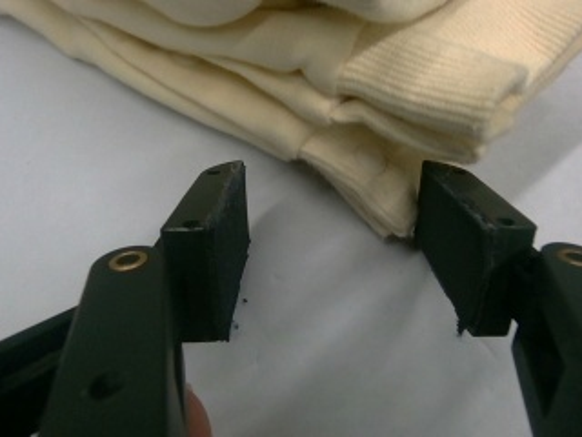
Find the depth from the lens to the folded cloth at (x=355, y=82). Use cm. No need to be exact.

8 cm

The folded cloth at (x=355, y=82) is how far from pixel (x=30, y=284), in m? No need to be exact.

0.09 m

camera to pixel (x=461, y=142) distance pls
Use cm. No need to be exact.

8 cm

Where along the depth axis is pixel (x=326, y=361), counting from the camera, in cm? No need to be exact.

9 cm

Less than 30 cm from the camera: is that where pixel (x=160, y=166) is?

yes

